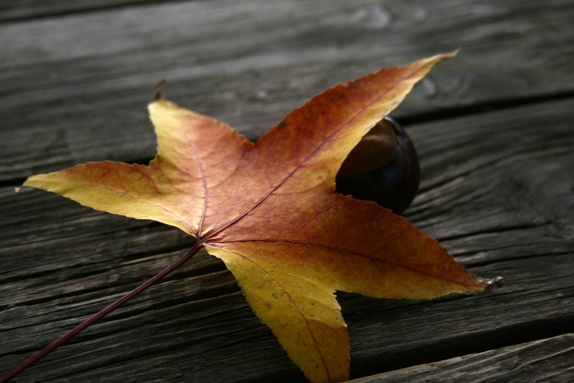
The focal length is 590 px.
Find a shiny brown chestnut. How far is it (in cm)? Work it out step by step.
Pixel: (382, 167)
Edges: (372, 200), (395, 122)
Apparent span = √((395 − 372)² + (200 − 122)²) = 81 px
Actual span ≈ 2.4 cm
Distance = focal length × actual span ÷ apparent span = 590 × 2.4 ÷ 81 = 17.5 cm
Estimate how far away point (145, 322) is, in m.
0.165
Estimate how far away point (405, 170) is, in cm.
17.6
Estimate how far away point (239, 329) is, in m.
0.164
